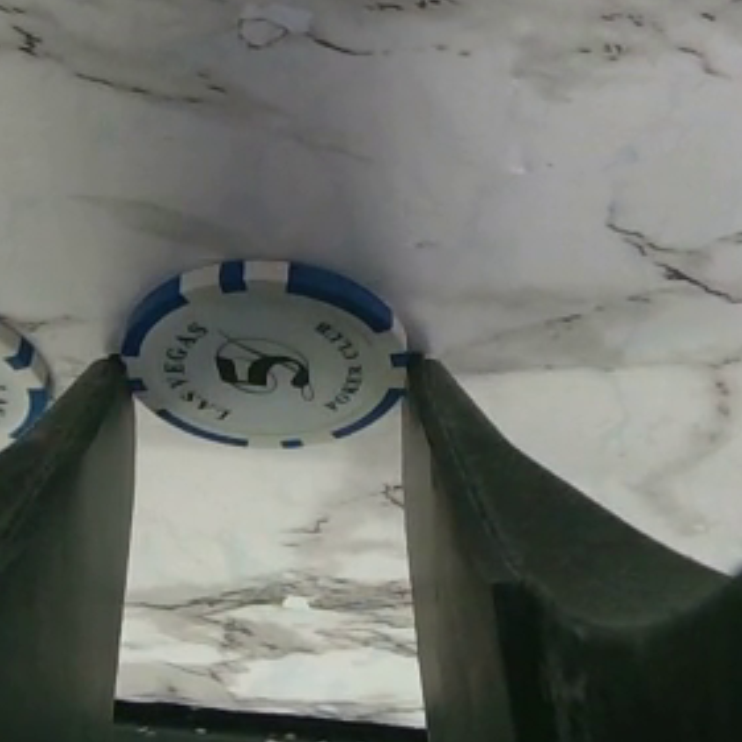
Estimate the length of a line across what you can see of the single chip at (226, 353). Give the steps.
Actual size ≈ 4.0 cm
Edges: (122, 353), (407, 353)
Size in the image = 407 - 122 = 285 px
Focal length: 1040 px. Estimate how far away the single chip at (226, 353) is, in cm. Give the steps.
Distance from the camera = focal length × actual size / size in the image = 1040 × 4.0 / 285 = 14.6 cm
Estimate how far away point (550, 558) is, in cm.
7.6
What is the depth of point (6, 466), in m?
0.101
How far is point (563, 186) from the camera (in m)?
0.123
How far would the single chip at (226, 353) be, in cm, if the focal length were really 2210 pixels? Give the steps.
Distance from the camera = focal length × actual size / size in the image = 2210 × 4.0 / 285 = 31.0 cm
